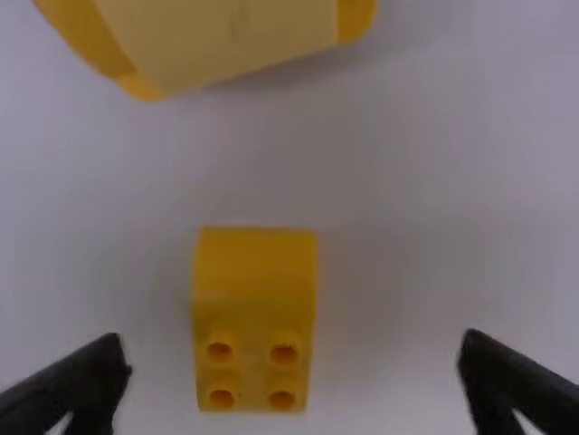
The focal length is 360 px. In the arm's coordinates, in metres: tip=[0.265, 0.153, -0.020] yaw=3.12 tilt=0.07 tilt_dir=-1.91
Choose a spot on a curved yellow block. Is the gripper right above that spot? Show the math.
Curved yellow block: pixel (79, 20)
Where the gripper would land: (293, 352)
Error right in the image ≈ -0.033 m
Error up in the image ≈ 0.076 m
Image right, in the arm's axes = (cos(yaw), sin(yaw)) = (cos(3.12), sin(3.12)) = (-1.000, 0.022)
Image up, in the arm's axes = (-sin(yaw), cos(yaw)) = (-0.022, -1.000)
Move = error right × image right + error up × image up = -0.033 × (-1.000, 0.022) + 0.076 × (-0.022, -1.000) = (0.031, -0.077) m
Goal = tip + move = (0.265, 0.153) + (0.031, -0.077) = (0.296, 0.076) m
Distance to move = √(0.031² + (-0.077)²) = 0.083 m
Lined up (within 0.02 m)? 0.083 ≥ 0.02, so no
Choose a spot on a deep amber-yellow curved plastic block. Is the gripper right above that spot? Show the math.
Deep amber-yellow curved plastic block: pixel (154, 62)
Where the gripper would land: (293, 352)
Error right in the image ≈ -0.023 m
Error up in the image ≈ 0.071 m
Image right, in the arm's axes = (cos(yaw), sin(yaw)) = (cos(3.12), sin(3.12)) = (-1.000, 0.022)
Image up, in the arm's axes = (-sin(yaw), cos(yaw)) = (-0.022, -1.000)
Move = error right × image right + error up × image up = -0.023 × (-1.000, 0.022) + 0.071 × (-0.022, -1.000) = (0.021, -0.072) m
Goal = tip + move = (0.265, 0.153) + (0.021, -0.072) = (0.286, 0.081) m
Distance to move = √(0.021² + (-0.072)²) = 0.075 m
Lined up (within 0.02 m)? 0.075 ≥ 0.02, so no
